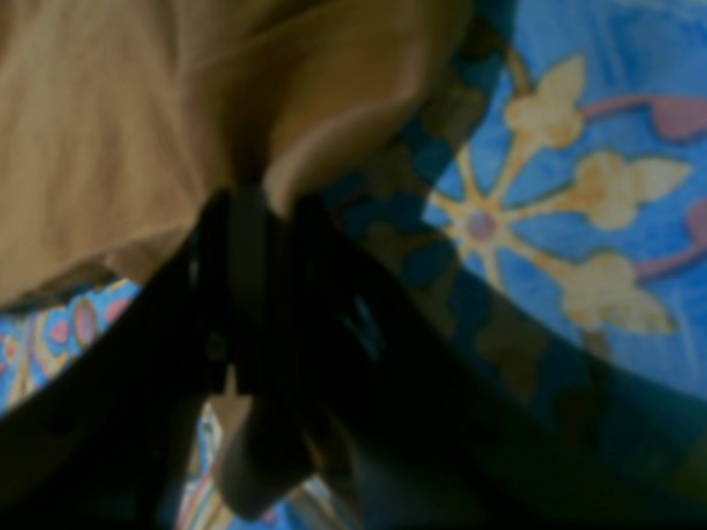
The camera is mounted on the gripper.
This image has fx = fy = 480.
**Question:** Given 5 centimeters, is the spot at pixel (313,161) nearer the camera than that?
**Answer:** no

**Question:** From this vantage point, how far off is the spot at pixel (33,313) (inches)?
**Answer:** about 6.3 inches

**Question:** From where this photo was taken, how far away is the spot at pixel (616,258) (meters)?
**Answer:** about 0.097 meters

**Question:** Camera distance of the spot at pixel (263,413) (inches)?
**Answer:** about 3.7 inches

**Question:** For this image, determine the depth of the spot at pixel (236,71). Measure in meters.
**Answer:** about 0.098 meters

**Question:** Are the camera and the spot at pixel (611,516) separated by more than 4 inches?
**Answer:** no

